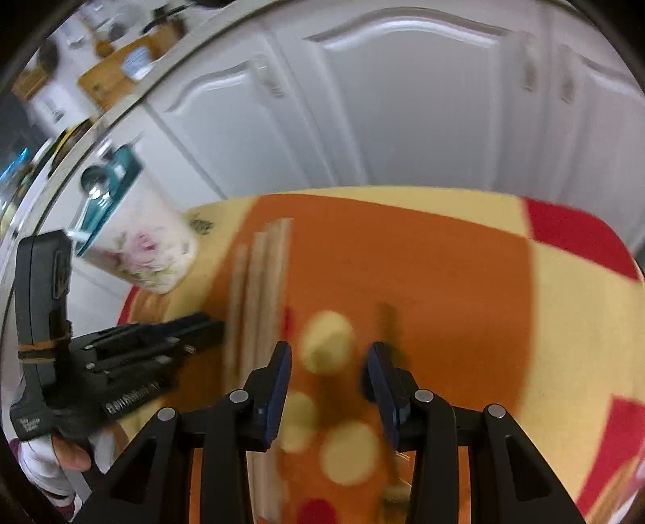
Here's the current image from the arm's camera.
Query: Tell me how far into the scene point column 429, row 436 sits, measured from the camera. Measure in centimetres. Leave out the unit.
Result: 5.8
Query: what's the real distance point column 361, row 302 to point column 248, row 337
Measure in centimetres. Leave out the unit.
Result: 8.5
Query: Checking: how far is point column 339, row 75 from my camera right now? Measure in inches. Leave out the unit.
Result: 12.2
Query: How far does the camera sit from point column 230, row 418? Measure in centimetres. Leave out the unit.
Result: 6.3
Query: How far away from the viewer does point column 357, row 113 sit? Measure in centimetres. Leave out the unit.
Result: 37.8
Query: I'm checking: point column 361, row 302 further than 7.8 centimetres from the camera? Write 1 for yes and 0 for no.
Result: 1
